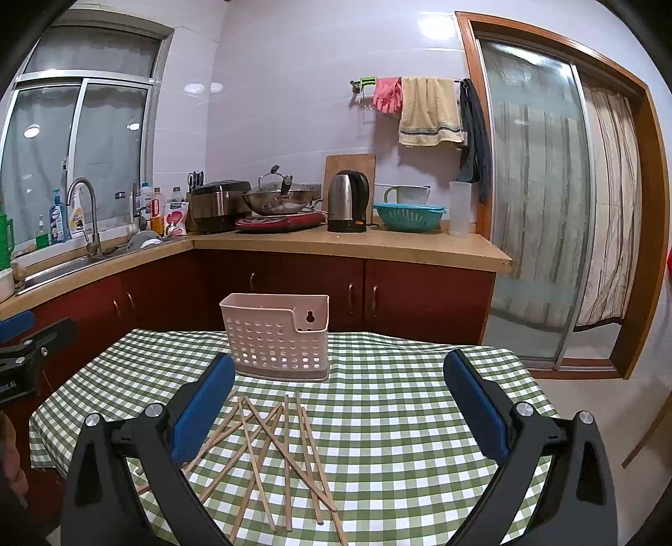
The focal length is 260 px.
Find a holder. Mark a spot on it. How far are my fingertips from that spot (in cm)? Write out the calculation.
Where the fingertips would meet: at (340, 353), depth ≈ 12.9 cm
Holder: at (277, 335), depth ≈ 41.1 cm
Ahead = object depth − fingertip depth = 41.1 − 12.9 = 28.2 cm
Right of the fingertips ≈ -10.1 cm
Down from the fingertips ≈ 5.1 cm
Total distance = √(ahead² + right² + down²) = √(28.2² + (-10.1)² + 5.1²) = 30.4 cm
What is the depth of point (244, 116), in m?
1.31
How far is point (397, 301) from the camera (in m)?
0.72
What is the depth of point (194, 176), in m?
1.14
